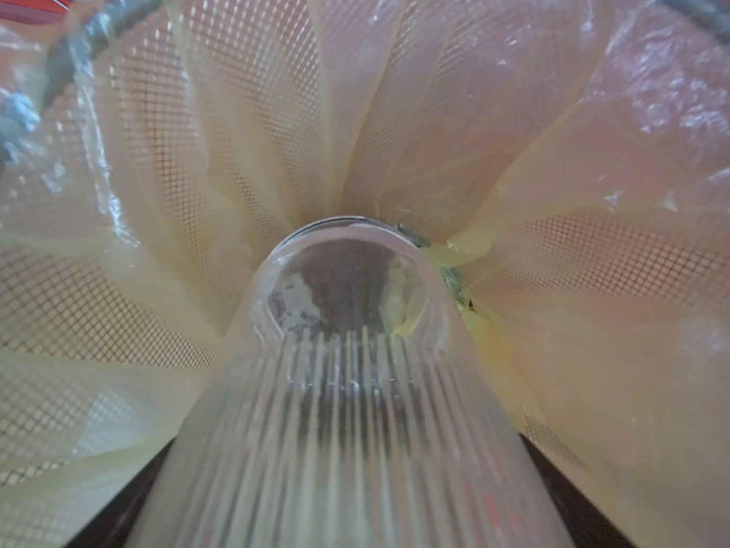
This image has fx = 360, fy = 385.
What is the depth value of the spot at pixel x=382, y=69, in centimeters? roughly 15.0 centimeters
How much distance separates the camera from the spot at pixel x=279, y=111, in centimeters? roughly 15.8 centimeters
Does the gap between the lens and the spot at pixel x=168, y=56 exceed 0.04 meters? yep
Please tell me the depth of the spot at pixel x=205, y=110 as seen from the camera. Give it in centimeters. roughly 13.0 centimeters
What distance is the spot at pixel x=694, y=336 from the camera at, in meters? roughly 0.131 meters
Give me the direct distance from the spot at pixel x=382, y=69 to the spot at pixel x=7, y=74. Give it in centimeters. roughly 12.3 centimeters
